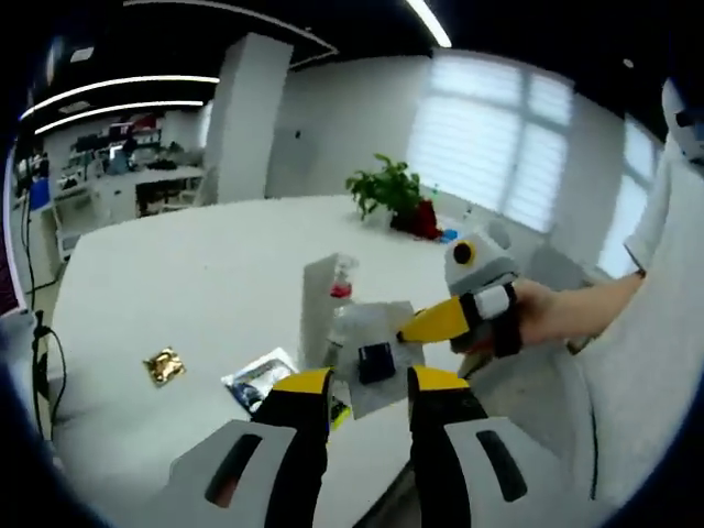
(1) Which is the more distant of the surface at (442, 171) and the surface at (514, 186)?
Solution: surface at (442, 171)
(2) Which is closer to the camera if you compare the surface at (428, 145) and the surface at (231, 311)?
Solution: surface at (231, 311)
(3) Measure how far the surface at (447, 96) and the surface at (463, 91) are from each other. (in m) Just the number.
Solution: 0.20
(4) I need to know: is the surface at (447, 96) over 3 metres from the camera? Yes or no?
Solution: no
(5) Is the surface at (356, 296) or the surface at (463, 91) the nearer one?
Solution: surface at (356, 296)
